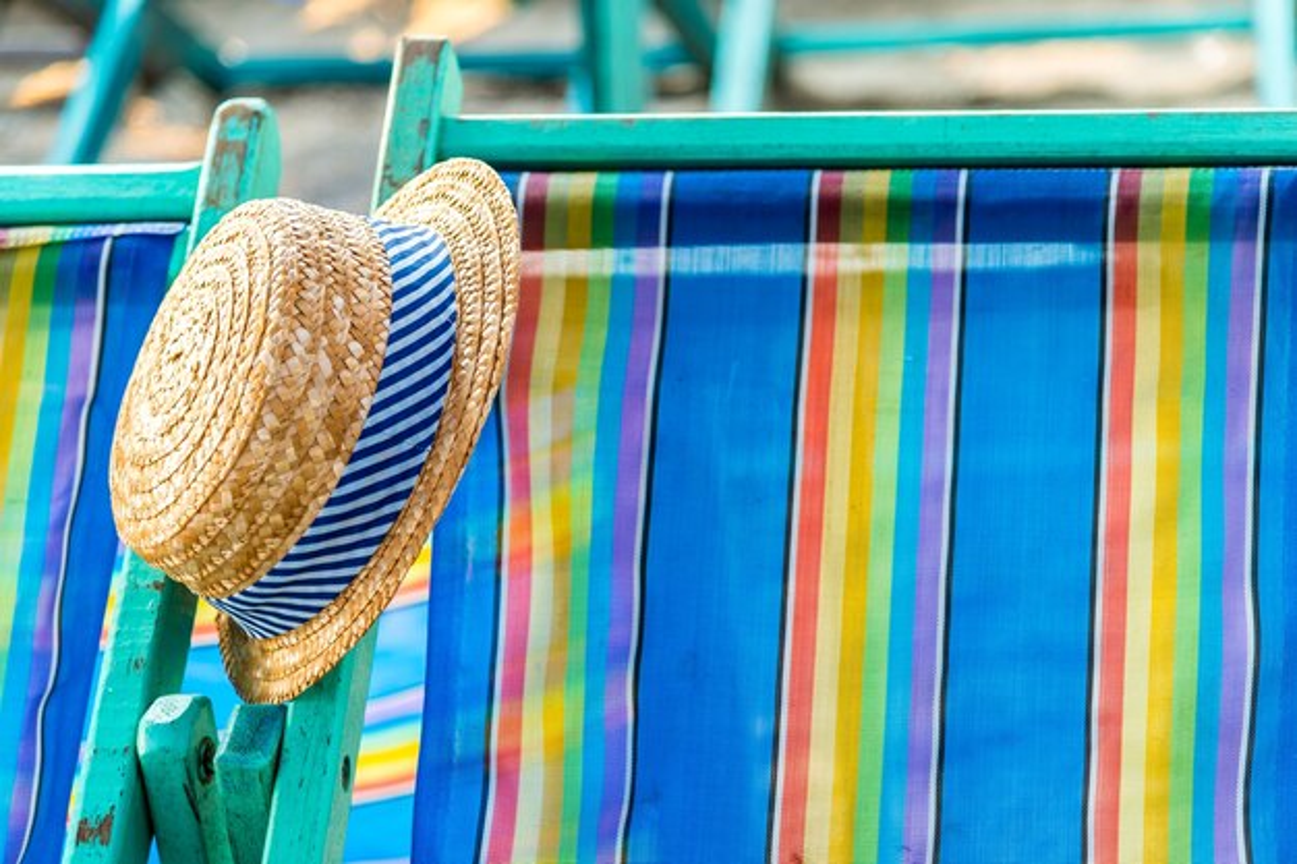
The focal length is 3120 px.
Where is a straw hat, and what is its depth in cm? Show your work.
Pixel: (313, 413)
Edge pixels: (226, 670), (442, 164)
Apparent size = sqrt((442 - 226)**2 + (670 - 164)**2) = 550 px
Actual size ~ 28.3 cm
Depth = focal length * actual size / apparent size = 3120 * 28.3 / 550 = 160.5 cm
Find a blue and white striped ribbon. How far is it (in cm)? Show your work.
Pixel: (373, 448)
Edge pixels: (278, 635), (448, 253)
Apparent size = sqrt((448 - 278)**2 + (635 - 253)**2) = 418 px
Actual size ~ 21.5 cm
Depth = focal length * actual size / apparent size = 3120 * 21.5 / 418 = 160.5 cm
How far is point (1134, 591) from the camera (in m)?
1.733
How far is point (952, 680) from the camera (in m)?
1.736
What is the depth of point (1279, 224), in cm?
176.3
